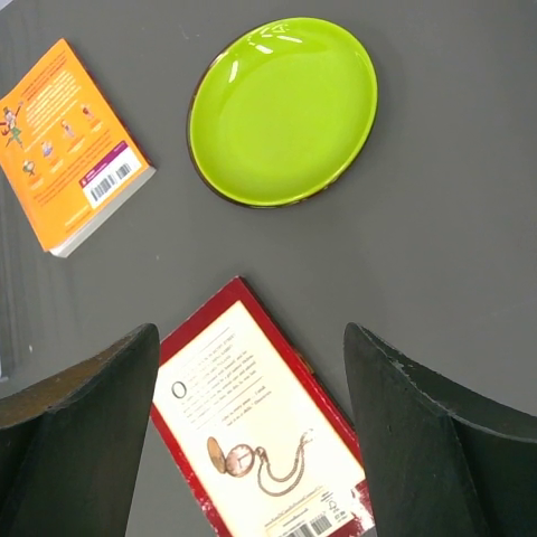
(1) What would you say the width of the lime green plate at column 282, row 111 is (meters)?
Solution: 0.154 meters
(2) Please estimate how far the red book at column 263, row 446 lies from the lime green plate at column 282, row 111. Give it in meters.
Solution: 0.259 meters
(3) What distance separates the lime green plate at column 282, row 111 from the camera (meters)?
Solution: 0.350 meters
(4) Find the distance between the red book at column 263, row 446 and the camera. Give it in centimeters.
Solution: 32.0 centimeters
